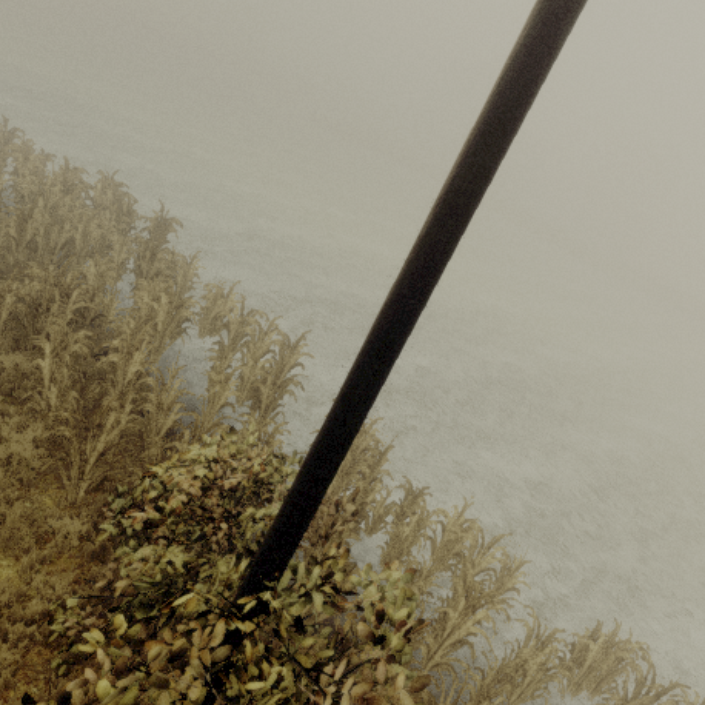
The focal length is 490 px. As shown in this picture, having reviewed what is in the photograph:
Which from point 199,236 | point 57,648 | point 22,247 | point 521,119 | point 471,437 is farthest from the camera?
point 199,236

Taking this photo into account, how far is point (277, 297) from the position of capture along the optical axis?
55.6ft

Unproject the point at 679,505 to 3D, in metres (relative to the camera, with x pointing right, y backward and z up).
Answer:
(10.56, -15.40, -4.89)

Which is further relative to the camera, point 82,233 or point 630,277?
point 630,277

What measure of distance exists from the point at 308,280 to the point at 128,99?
1015 inches

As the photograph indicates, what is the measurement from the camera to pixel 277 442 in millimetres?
8459

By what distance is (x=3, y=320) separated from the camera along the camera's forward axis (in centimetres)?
963

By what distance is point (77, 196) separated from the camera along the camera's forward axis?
47.0 ft

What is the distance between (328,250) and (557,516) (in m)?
15.6

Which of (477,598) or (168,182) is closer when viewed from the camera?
(477,598)

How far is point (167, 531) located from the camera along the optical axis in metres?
5.96

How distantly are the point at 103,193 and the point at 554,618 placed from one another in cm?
1615

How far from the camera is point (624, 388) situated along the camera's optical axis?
75.4 ft

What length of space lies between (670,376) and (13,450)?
31.8 metres

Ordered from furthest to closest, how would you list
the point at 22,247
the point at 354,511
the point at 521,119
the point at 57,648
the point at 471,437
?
the point at 471,437 → the point at 22,247 → the point at 57,648 → the point at 354,511 → the point at 521,119

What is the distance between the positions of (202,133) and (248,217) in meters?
16.4

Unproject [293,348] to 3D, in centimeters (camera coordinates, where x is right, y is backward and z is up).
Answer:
(-133, -1166, 14)

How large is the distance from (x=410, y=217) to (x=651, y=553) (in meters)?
31.8

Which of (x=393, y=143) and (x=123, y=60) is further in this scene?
(x=393, y=143)

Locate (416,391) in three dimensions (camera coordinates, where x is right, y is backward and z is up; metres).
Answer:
(2.02, -15.14, -1.14)
